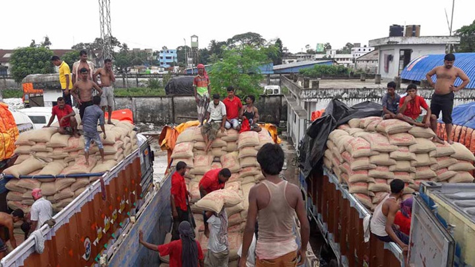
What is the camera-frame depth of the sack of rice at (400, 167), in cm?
471.5
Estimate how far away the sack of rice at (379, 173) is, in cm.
473.0
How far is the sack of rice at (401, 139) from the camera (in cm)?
483.2
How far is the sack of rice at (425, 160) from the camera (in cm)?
469.9
